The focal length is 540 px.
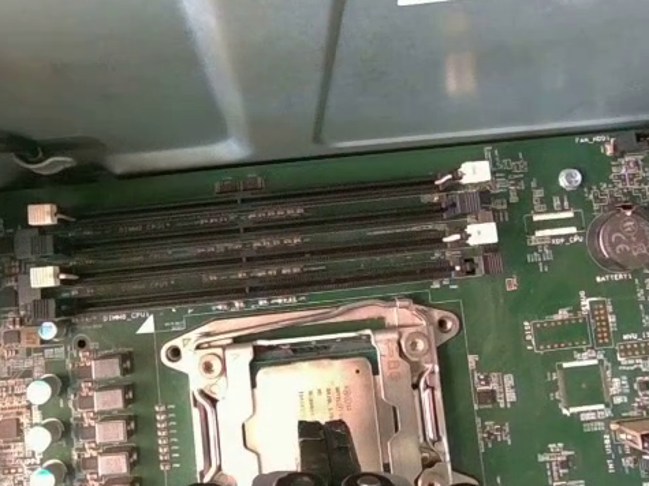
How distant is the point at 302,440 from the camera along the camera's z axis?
0.143 meters

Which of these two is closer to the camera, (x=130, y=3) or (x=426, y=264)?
(x=130, y=3)

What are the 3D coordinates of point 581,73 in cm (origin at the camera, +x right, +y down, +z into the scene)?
(6.8, -4.5, 14.5)

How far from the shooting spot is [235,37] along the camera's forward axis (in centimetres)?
10.3

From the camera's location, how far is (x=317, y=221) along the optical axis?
0.189m

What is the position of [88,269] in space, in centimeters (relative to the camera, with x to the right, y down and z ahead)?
(-8.1, 0.9, 18.1)

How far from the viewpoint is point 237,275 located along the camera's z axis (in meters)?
0.187

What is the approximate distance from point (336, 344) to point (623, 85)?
118 millimetres

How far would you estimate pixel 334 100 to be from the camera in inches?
5.58

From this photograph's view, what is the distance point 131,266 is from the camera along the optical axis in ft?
0.598

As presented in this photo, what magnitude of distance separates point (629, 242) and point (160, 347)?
0.545ft

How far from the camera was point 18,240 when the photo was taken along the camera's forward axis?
18.0 centimetres

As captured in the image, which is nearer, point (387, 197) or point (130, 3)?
point (130, 3)

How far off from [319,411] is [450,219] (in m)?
0.078

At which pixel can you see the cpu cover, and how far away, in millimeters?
(402,348), 184 millimeters

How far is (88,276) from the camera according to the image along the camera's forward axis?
0.181 metres

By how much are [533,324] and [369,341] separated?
0.059 meters

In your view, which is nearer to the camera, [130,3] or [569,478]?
[130,3]

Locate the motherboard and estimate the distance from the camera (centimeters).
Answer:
[620,348], 19.5 centimeters
